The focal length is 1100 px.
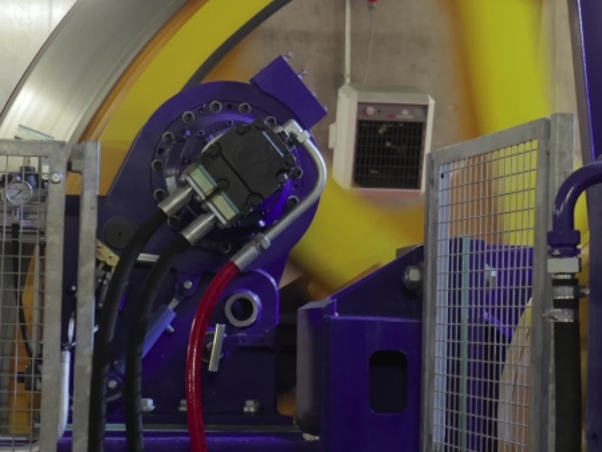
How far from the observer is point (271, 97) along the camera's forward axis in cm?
247

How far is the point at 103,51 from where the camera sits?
2846mm

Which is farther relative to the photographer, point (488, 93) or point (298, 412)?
point (488, 93)

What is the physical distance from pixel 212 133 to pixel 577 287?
106 centimetres

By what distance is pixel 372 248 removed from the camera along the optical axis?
3.25 metres

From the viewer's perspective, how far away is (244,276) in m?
2.49

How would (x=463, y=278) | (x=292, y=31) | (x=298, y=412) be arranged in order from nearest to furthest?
(x=463, y=278)
(x=298, y=412)
(x=292, y=31)

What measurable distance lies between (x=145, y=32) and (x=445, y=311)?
118 centimetres

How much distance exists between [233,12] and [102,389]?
124 centimetres

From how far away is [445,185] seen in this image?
221cm

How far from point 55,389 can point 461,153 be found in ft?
2.85

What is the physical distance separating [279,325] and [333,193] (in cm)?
60

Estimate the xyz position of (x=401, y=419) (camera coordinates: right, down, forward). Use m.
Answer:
(0.20, 0.39, 2.24)

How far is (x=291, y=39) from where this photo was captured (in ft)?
17.2

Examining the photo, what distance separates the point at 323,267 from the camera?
3.25 metres

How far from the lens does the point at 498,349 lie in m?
2.03

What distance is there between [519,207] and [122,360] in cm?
96

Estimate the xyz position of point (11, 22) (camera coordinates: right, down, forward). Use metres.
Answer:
(-1.35, -0.95, 5.10)

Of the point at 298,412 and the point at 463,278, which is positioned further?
the point at 298,412

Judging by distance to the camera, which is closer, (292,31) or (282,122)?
(282,122)

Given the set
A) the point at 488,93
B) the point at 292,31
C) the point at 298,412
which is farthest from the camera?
the point at 292,31

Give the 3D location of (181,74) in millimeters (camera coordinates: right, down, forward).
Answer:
(-313, -397, 2879)

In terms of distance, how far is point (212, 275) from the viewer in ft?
8.20
